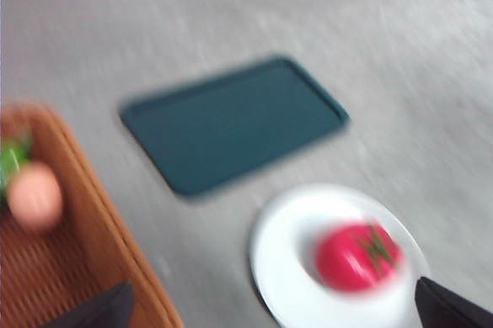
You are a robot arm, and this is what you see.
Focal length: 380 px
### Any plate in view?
yes

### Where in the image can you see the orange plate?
no orange plate in this image

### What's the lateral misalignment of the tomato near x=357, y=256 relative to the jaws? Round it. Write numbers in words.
seven centimetres right

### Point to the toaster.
no toaster in view

